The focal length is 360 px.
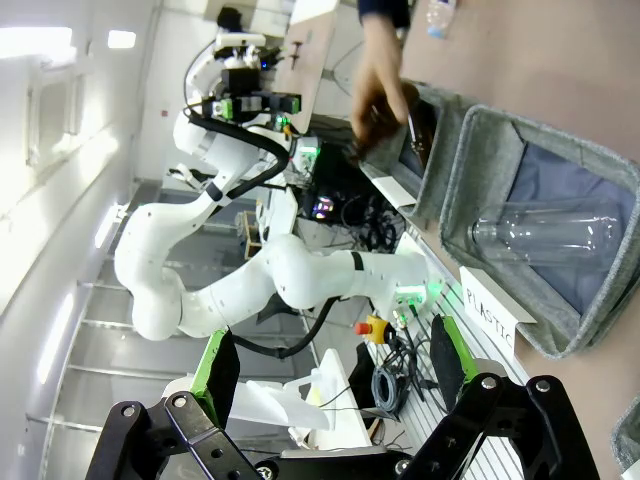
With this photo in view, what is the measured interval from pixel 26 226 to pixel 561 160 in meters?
3.102

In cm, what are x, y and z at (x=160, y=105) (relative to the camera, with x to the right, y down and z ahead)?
(-239.8, -212.8, 482.6)

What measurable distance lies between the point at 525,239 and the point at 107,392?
331.4 centimetres

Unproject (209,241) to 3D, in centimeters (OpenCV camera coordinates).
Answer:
(-148.8, -8.1, 474.1)

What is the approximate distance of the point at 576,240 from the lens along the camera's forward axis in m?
0.384

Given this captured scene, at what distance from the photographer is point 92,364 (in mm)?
2757

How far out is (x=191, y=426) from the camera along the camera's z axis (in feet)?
0.294

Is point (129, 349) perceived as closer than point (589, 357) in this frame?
No

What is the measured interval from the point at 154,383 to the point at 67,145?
7.641ft

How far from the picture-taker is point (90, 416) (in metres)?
2.395

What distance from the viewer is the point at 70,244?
3.002 m

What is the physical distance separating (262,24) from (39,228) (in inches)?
157.11

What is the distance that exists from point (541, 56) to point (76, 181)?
3775 millimetres

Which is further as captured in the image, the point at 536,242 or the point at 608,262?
the point at 536,242

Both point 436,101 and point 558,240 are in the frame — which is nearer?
point 558,240

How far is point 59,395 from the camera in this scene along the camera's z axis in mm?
2381

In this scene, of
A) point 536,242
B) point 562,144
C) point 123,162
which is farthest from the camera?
point 123,162

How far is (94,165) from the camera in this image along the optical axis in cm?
338.4

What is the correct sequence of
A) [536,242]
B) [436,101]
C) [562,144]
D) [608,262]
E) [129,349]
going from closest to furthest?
[608,262]
[562,144]
[536,242]
[436,101]
[129,349]

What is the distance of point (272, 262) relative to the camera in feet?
2.664

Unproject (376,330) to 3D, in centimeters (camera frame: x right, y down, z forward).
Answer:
(16.2, 24.0, 103.1)

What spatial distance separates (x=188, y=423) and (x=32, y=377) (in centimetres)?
328.3

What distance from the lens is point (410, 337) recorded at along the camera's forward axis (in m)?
0.914
